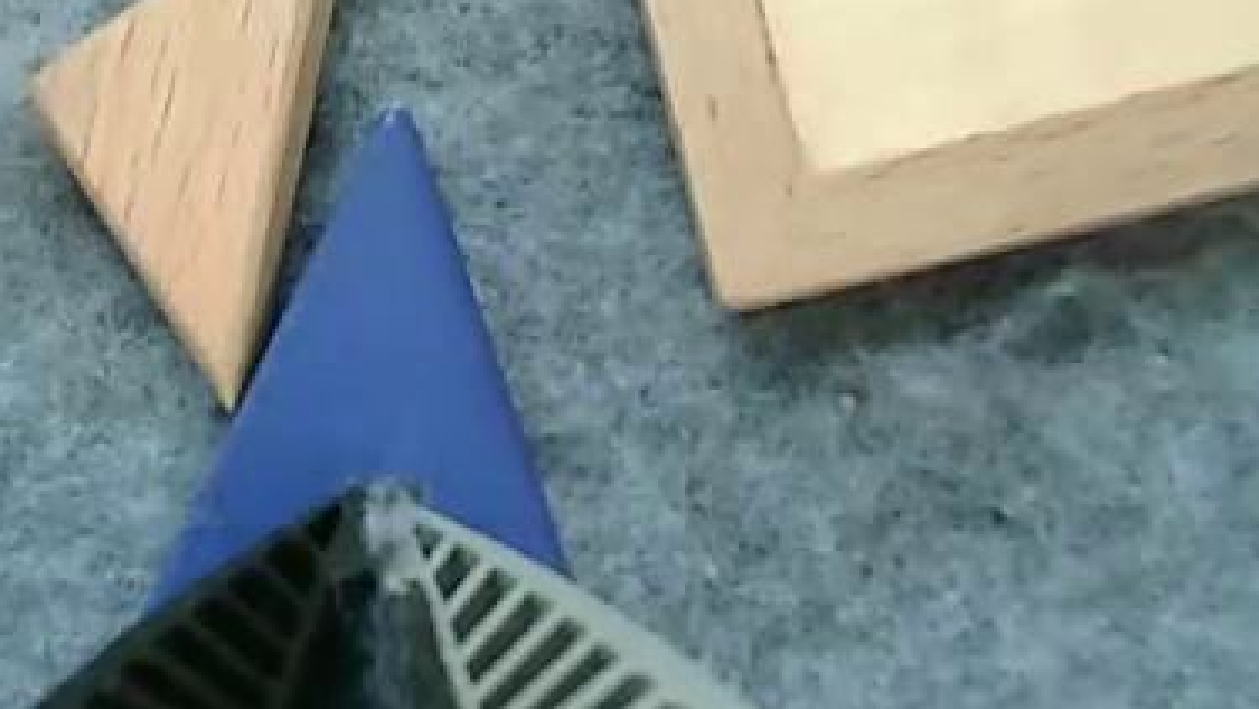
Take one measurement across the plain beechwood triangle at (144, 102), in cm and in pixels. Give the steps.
Actual size ≈ 2.4 cm
Endpoints: (36, 78), (308, 139)
Size in pixels = √((308 - 36)² + (139 - 78)²) = 279 px
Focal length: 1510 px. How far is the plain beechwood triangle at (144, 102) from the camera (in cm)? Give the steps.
Depth = focal length · actual size / size in pixels = 1510 · 2.4 / 279 = 13.0 cm
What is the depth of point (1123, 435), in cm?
12.9
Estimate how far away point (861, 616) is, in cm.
13.0
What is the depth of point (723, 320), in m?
0.133
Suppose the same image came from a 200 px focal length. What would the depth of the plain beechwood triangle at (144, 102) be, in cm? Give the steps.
Depth = focal length · actual size / size in pixels = 200 · 2.4 / 279 = 1.7 cm
